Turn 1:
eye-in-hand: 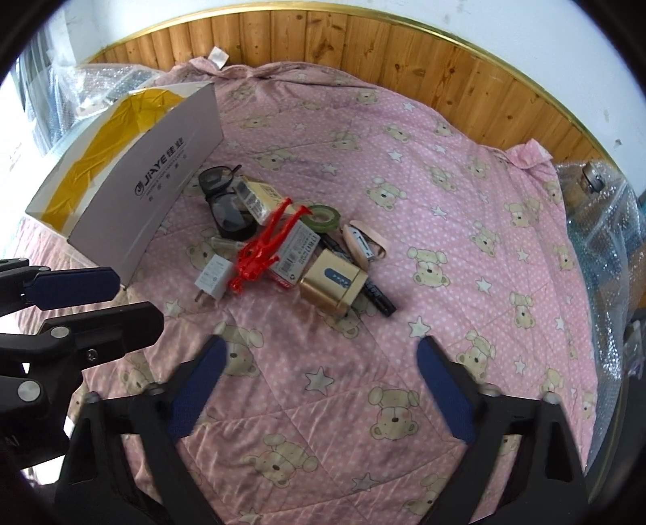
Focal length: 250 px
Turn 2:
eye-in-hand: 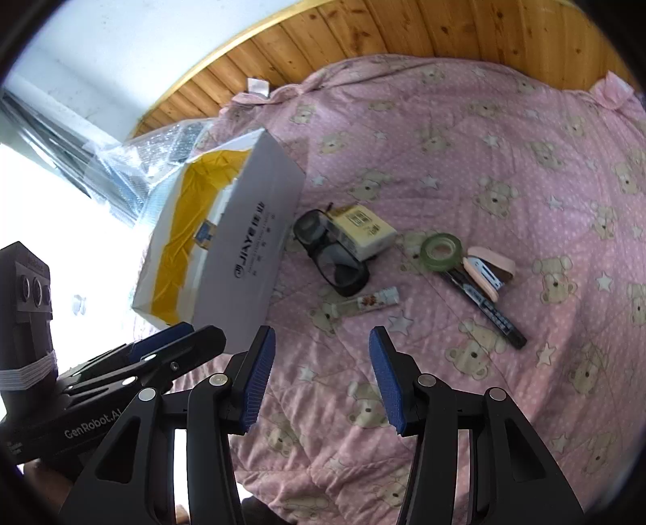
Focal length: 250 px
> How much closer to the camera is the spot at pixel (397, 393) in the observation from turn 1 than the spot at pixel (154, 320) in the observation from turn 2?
3.2 inches
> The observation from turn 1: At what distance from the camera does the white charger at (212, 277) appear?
about 9.8 inches
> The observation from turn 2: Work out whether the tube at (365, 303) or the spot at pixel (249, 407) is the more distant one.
the tube at (365, 303)
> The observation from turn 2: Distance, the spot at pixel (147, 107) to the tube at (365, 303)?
about 42.4 inches
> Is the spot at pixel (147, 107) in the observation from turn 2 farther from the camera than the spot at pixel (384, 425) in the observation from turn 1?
yes
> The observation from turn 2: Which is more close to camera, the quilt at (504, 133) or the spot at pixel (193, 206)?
the quilt at (504, 133)
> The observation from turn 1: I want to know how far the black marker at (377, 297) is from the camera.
about 10.5 inches
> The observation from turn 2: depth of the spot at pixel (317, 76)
about 17.0 inches
